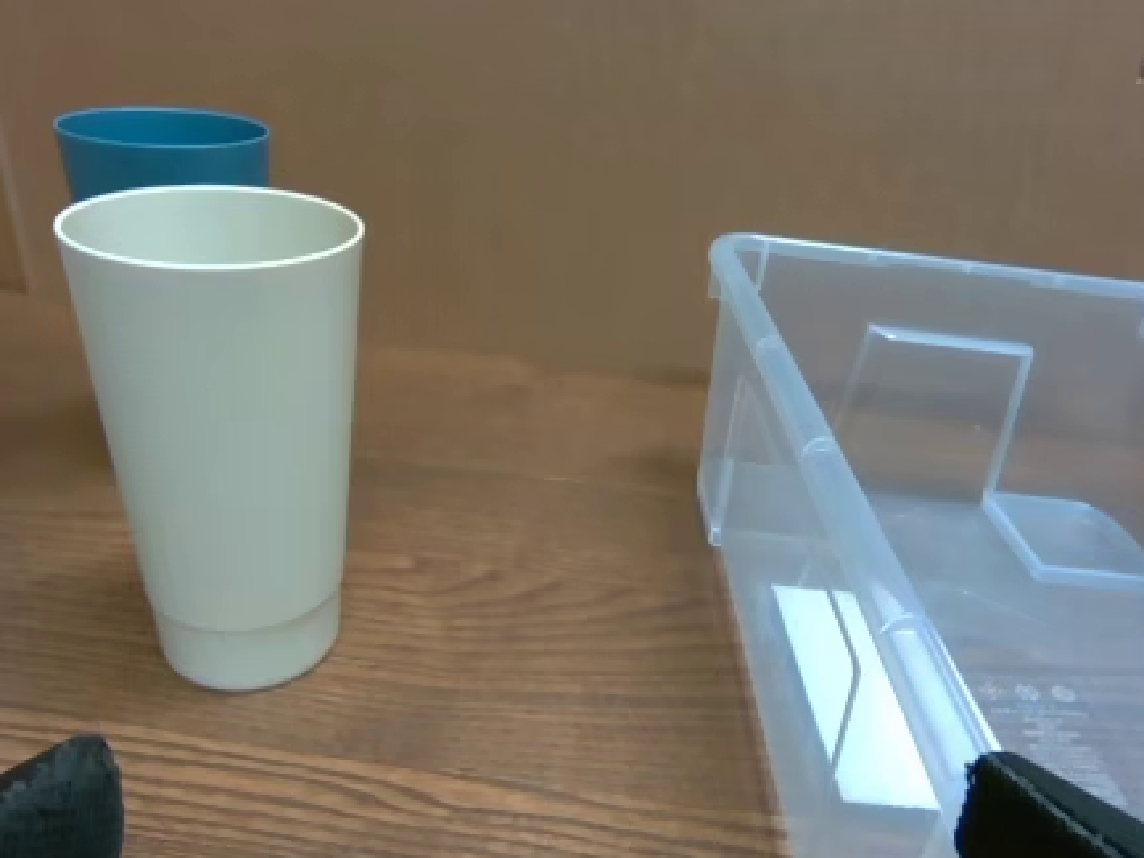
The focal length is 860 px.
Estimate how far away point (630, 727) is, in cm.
32.8
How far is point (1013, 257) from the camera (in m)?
0.551
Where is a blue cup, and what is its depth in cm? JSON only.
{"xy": [125, 157], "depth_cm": 34.4}
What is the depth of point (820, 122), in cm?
52.0
